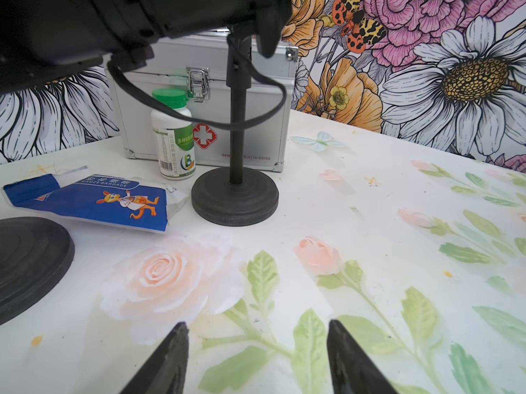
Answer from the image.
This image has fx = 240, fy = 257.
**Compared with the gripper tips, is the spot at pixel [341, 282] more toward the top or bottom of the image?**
top

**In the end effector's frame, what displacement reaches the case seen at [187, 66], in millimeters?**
95 to the left, 97 up, 287 forward

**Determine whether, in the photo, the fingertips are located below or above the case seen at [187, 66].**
below

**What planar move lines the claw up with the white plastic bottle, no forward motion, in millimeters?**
113 to the left, 26 up

